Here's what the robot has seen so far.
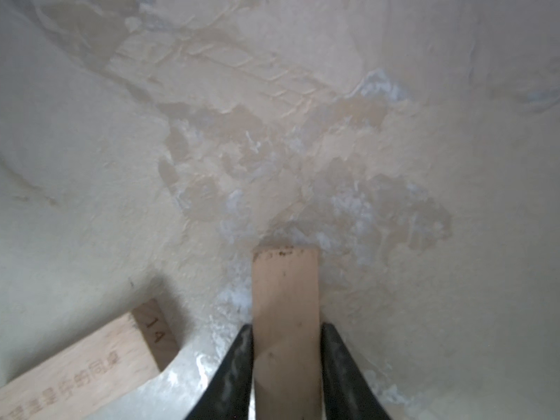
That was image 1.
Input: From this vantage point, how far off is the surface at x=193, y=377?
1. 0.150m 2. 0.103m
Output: 2
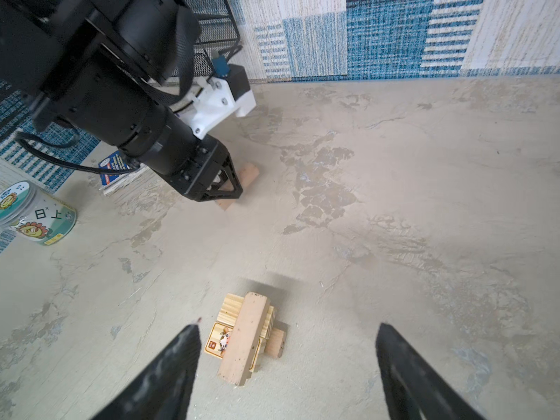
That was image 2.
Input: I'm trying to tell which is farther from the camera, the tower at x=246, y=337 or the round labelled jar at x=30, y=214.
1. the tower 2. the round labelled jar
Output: 2
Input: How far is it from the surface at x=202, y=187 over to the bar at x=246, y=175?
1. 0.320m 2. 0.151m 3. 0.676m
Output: 2
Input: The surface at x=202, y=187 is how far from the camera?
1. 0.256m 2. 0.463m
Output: 1
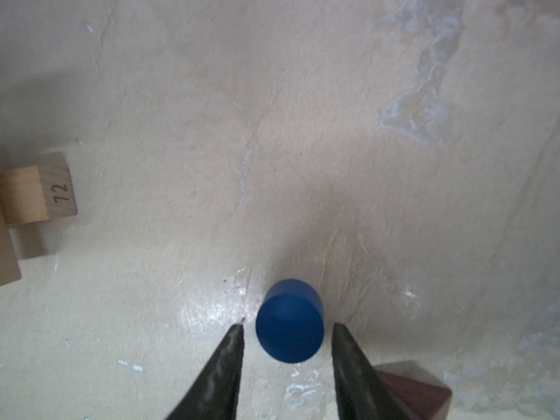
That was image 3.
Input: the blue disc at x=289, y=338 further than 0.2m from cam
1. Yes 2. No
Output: 2
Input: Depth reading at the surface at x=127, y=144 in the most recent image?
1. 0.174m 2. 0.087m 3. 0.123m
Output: 3
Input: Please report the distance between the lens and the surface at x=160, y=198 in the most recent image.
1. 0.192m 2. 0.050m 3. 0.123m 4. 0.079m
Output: 3
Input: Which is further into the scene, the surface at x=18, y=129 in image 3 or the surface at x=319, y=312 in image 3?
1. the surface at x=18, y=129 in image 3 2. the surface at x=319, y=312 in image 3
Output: 1
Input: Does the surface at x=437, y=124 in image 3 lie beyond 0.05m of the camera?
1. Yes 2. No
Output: 1
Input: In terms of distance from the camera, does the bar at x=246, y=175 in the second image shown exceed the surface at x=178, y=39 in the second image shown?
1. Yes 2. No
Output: 1
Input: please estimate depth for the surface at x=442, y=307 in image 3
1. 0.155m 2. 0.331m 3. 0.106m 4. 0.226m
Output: 3
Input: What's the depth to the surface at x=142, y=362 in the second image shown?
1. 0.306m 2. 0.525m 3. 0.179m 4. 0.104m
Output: 1
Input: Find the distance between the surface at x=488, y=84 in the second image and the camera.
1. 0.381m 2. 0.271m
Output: 1
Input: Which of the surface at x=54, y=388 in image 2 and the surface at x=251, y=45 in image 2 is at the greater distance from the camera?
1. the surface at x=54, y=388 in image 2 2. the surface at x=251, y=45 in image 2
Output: 2
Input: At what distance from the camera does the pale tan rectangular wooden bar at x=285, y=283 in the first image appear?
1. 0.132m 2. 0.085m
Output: 2
